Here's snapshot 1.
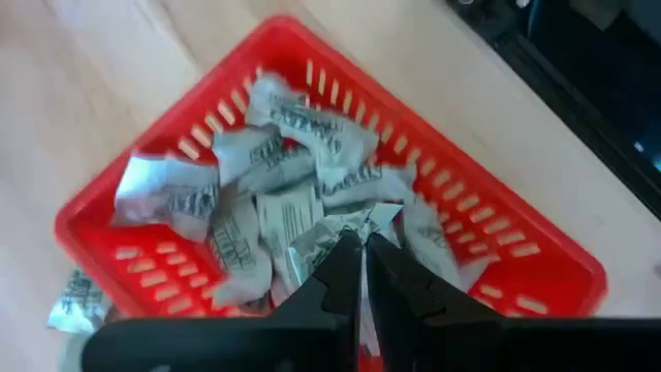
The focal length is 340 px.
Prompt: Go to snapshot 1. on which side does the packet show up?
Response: left

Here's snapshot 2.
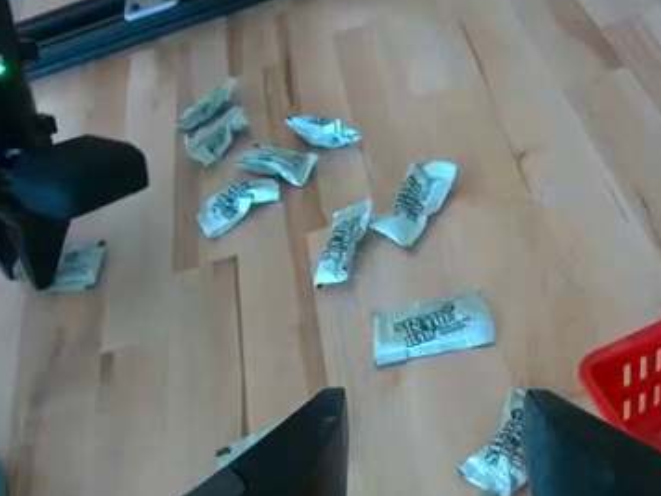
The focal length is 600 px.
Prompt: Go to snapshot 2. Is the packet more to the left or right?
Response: right

